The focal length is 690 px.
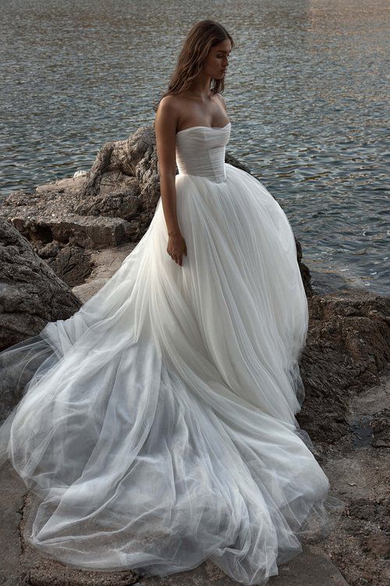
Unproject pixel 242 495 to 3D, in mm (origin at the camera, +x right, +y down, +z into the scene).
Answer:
(240, 1029, 3494)

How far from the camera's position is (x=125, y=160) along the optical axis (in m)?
8.41

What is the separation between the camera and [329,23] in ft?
97.0

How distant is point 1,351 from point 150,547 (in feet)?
5.95

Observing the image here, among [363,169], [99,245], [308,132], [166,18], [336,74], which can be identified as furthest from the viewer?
[166,18]

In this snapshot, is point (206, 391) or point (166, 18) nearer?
point (206, 391)

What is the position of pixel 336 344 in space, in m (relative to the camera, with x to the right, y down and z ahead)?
(1.17, 0.43, 5.69)

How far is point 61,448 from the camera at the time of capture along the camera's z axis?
12.1 ft

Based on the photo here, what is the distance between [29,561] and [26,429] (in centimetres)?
77

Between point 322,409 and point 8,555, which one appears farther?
point 322,409

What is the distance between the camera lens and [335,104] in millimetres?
16234

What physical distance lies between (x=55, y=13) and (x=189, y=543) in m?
35.9

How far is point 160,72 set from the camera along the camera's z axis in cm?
2042

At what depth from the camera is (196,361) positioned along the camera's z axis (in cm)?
426

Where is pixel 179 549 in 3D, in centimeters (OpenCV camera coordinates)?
(-8, 121, 323)

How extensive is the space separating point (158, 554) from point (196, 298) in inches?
63.6

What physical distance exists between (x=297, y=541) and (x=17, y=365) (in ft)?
6.50

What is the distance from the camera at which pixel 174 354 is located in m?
4.25

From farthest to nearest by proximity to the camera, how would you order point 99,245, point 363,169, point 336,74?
point 336,74 > point 363,169 > point 99,245

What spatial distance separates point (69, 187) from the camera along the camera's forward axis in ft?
32.2

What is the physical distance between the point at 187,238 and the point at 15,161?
9.91 meters

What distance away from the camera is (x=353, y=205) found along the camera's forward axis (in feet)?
35.1

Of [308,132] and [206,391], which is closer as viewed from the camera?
[206,391]
